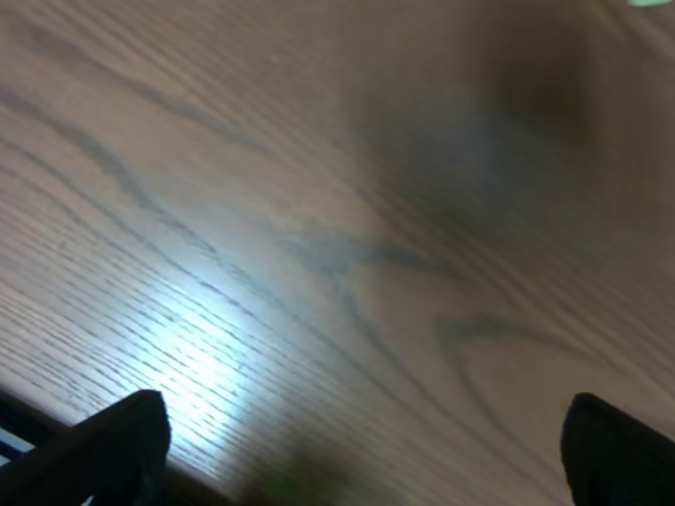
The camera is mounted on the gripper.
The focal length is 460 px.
the point at x=71, y=99 distance from viewpoint: 0.27 meters
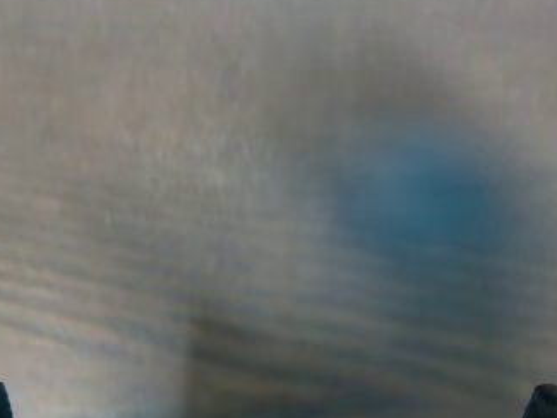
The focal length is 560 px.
the point at x=105, y=225 distance from viewpoint: 0.19 meters
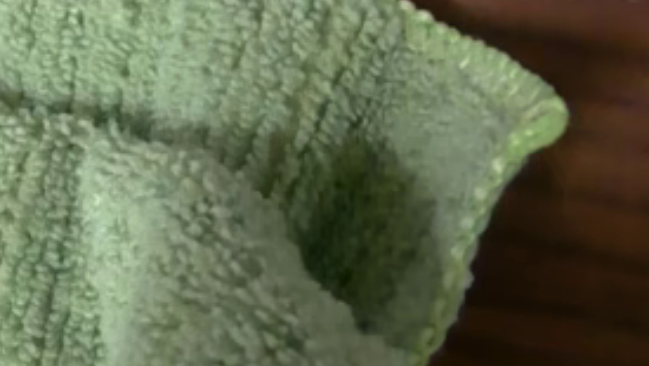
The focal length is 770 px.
the point at x=454, y=317 distance from viewpoint: 0.09 meters
